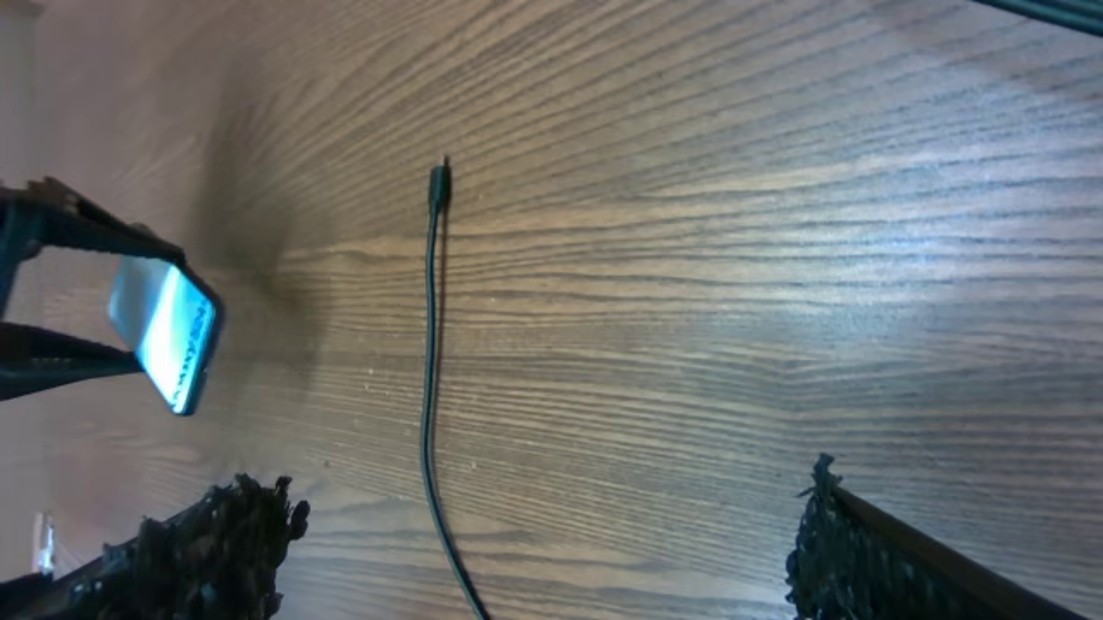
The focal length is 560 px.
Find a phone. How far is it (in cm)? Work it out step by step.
Position in the image: (166, 307)
Endpoints: (147, 375), (179, 265)
Size in pixels = sqrt((179 - 147)^2 + (375 - 265)^2) = 115 px
Physical size: about 7.1 cm
Distance from the camera = focal length * physical size / size in pixels = 560 * 7.1 / 115 = 34.6 cm
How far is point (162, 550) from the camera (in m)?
0.067
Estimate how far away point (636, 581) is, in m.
0.253
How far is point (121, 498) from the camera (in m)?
0.611
